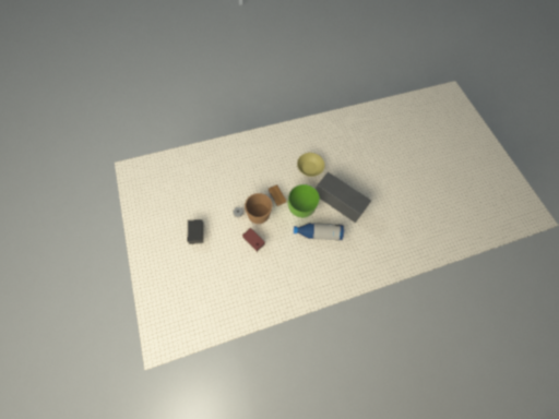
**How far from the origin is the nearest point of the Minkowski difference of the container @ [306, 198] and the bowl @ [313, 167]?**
5.5 cm

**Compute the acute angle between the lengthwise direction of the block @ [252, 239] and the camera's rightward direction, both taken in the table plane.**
45°

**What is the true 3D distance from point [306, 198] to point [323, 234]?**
18.4 cm

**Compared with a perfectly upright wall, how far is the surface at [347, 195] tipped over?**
90°

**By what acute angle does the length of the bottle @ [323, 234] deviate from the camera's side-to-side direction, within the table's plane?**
2°

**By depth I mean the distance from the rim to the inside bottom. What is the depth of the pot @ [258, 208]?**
7.5 cm

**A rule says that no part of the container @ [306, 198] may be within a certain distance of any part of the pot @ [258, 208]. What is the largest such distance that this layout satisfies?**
6.7 cm

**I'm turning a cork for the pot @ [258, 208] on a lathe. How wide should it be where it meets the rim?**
9.3 cm

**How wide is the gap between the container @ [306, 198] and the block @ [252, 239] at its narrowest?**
16.1 cm

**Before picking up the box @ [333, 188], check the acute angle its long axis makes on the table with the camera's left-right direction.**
37°

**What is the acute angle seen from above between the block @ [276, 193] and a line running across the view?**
62°

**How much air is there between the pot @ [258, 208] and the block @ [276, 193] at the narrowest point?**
3.1 cm

